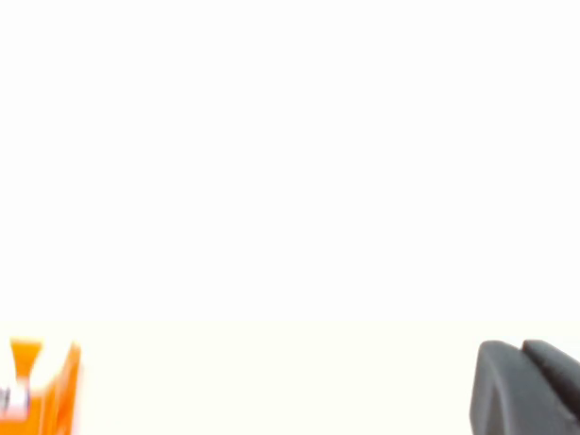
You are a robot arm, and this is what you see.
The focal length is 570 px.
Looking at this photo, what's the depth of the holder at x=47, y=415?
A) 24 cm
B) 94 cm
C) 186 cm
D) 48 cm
D
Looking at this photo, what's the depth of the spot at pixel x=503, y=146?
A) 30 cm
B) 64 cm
B
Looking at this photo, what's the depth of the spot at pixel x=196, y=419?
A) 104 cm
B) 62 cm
B
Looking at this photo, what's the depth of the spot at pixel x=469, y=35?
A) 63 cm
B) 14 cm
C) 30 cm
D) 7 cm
A
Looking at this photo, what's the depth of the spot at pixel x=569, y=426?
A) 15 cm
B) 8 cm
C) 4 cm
B
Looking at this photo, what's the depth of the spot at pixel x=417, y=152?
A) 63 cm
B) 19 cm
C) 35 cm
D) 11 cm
A
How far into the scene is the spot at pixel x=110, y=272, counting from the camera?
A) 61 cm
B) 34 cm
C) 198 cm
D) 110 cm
A
